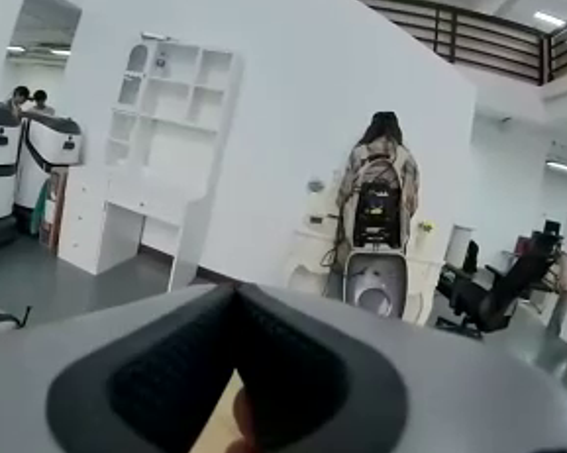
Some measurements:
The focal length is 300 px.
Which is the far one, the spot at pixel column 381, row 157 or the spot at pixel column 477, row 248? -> spot at pixel column 477, row 248
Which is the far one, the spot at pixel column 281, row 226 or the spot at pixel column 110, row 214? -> spot at pixel column 281, row 226
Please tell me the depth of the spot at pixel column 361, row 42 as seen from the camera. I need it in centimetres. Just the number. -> 192
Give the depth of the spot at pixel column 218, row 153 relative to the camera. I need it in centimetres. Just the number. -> 215
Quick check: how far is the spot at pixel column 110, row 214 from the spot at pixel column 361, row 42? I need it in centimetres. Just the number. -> 225
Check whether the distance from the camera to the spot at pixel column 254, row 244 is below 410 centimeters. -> yes
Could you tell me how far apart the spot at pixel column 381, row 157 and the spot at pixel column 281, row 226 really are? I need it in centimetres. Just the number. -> 101
